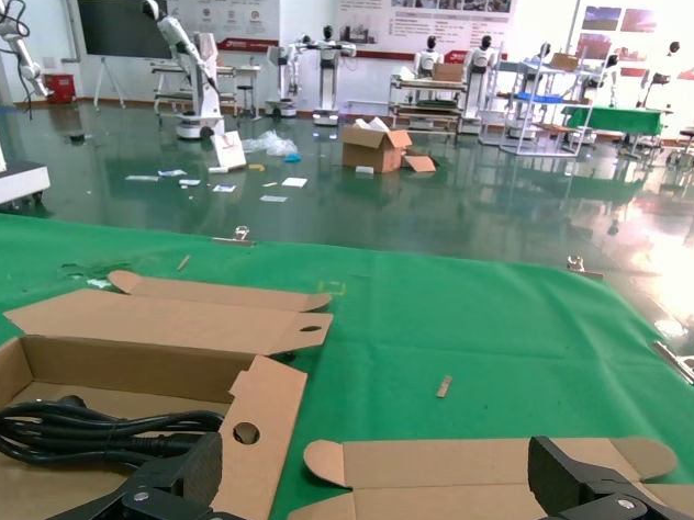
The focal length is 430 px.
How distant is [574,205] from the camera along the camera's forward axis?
3556mm

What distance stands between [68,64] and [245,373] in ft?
21.947

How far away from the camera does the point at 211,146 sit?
461.5 centimetres

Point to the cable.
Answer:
(96, 429)

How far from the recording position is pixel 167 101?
5712 mm

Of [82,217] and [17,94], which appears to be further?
[17,94]

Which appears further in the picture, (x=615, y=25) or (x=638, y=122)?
(x=615, y=25)

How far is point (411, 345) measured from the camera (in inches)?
20.21

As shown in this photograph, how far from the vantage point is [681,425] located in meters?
0.416

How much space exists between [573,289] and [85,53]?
21.789ft

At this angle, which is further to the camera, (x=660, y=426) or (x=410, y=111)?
(x=410, y=111)

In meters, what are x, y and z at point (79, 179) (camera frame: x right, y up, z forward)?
(-2.158, 0.652, 3.454)

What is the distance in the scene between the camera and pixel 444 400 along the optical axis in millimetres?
430

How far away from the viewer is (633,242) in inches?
114.46

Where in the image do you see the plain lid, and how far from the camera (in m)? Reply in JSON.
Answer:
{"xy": [468, 468], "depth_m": 0.354}

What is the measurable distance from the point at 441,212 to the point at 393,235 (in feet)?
2.007

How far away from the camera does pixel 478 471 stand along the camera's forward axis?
1.154ft

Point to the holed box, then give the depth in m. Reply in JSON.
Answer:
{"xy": [161, 363], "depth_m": 0.401}

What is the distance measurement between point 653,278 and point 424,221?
56.29 inches

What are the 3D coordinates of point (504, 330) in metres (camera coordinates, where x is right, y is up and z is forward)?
(0.202, -0.091, 0.549)
